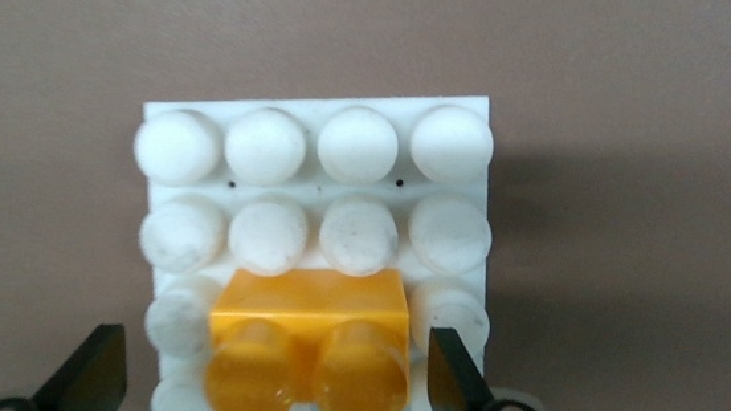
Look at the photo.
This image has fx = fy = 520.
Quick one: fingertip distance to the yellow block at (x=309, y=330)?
0.010 m
